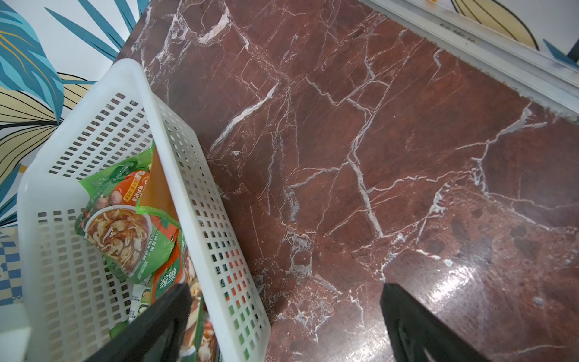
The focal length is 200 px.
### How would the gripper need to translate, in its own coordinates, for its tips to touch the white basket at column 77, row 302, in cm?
The fingertips need to go 26.6 centimetres left, 16.1 centimetres down and 10.1 centimetres forward.

